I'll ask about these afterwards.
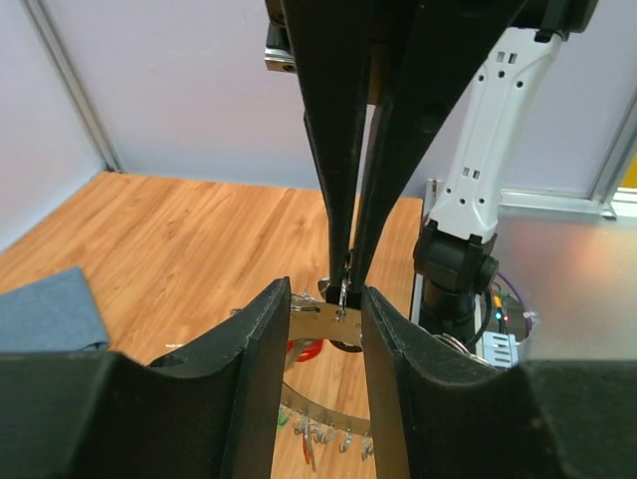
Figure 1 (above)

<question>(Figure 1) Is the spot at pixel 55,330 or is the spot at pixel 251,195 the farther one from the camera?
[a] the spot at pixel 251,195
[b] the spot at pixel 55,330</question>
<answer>a</answer>
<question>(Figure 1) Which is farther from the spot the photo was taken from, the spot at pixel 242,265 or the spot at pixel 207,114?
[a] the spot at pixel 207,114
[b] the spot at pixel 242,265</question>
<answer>a</answer>
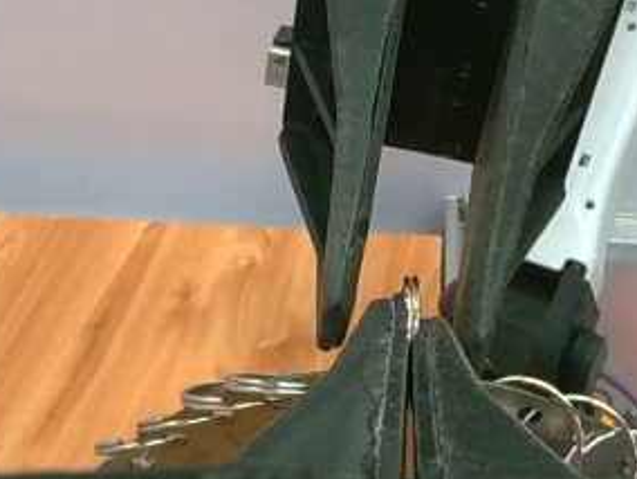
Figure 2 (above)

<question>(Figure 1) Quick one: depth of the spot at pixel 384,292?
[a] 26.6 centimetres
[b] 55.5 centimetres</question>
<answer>b</answer>
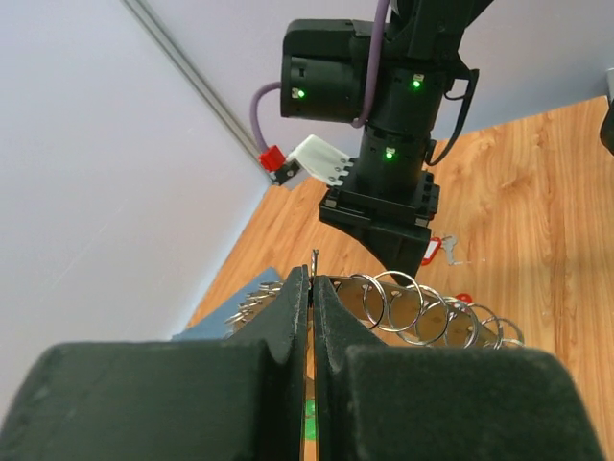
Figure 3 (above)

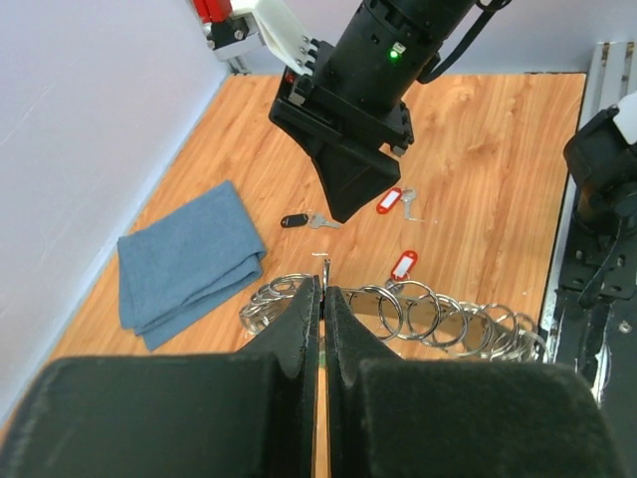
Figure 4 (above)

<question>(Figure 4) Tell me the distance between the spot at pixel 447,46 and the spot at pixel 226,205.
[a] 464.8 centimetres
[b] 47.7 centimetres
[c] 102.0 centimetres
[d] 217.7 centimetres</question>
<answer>b</answer>
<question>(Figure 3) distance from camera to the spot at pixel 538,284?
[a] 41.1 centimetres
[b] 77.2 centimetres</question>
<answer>a</answer>
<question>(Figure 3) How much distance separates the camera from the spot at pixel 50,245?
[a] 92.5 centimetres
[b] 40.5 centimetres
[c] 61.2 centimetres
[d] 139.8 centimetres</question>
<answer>c</answer>
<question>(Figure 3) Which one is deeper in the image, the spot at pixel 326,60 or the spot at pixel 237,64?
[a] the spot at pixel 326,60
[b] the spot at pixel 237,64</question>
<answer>b</answer>
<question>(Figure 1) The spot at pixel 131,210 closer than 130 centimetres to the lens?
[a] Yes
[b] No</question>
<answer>a</answer>
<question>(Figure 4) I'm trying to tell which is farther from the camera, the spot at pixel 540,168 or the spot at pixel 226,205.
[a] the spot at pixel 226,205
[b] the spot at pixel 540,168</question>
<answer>a</answer>
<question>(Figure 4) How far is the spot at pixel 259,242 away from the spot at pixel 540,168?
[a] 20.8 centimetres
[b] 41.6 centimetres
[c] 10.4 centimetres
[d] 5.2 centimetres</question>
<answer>b</answer>
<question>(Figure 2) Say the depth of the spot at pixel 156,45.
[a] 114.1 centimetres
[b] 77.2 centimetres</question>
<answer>b</answer>
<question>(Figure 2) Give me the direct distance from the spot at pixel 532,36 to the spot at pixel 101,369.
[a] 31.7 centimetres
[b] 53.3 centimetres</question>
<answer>b</answer>
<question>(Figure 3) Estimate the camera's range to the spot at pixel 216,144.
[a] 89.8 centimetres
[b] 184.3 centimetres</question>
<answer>a</answer>
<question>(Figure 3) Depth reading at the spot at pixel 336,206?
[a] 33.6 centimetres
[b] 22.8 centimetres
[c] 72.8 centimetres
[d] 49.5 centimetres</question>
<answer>a</answer>
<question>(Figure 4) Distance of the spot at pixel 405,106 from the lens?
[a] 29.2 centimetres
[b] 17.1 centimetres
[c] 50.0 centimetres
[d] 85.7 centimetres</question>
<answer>a</answer>
